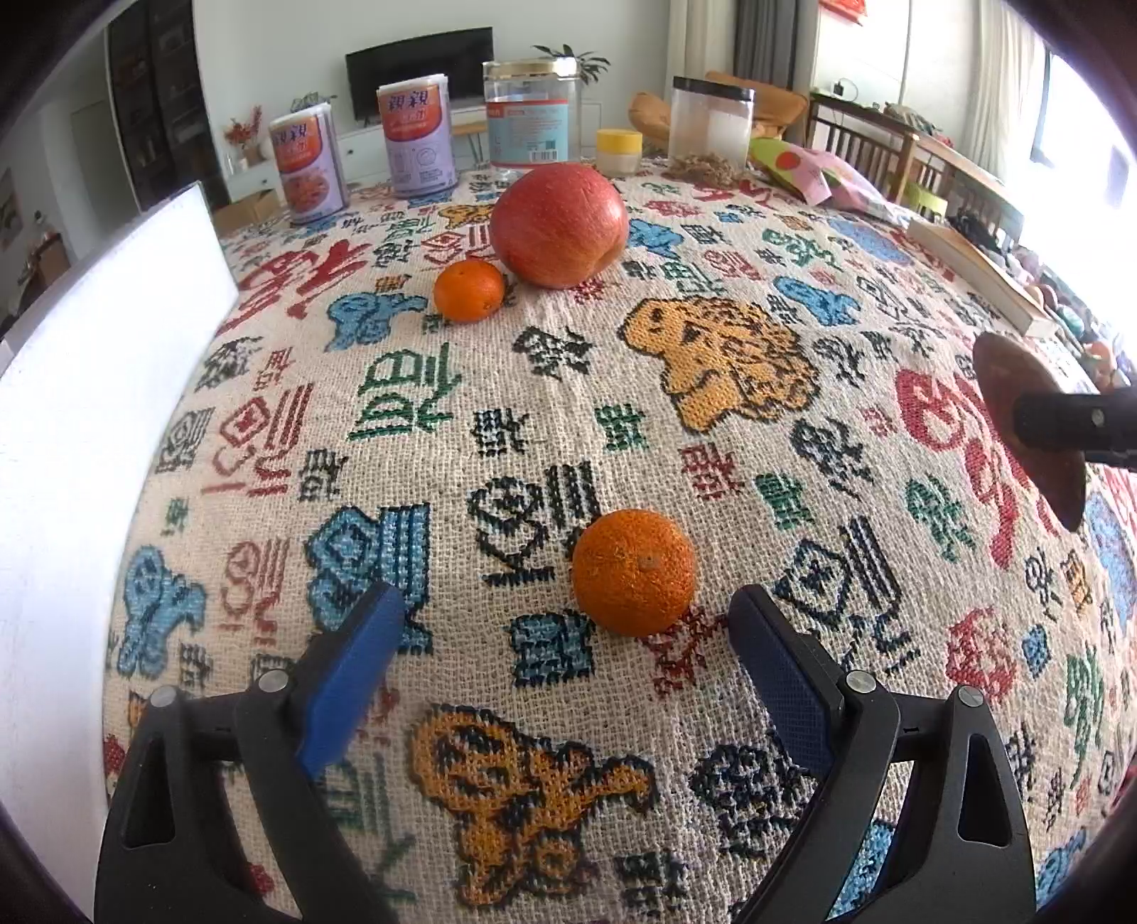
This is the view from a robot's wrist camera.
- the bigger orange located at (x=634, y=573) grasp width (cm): 3.0
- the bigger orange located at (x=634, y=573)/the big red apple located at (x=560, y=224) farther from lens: big red apple
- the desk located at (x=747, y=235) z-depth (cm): 27.6
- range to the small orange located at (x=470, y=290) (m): 0.184
